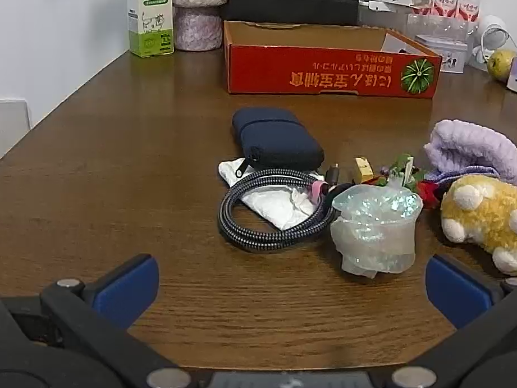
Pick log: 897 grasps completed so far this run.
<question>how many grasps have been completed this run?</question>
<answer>897 grasps</answer>
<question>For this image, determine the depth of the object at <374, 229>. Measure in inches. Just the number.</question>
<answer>9.9</answer>
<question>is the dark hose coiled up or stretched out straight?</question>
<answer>Coiled up</answer>
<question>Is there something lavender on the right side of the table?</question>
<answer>Yes, a fuzzy lavender item</answer>
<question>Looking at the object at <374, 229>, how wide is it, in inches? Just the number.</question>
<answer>2.2</answer>
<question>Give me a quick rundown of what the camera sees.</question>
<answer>A brown wooden table with a coiled dark hose, a navy zip case, a white cloth and a shiny translucent wrapped item near the middle. Plush or fuzzy items in yellow and lavender sit on the right, and a red box with Japanese text is toward the back. Two blue gripper pads show at the bottom left and right.</answer>
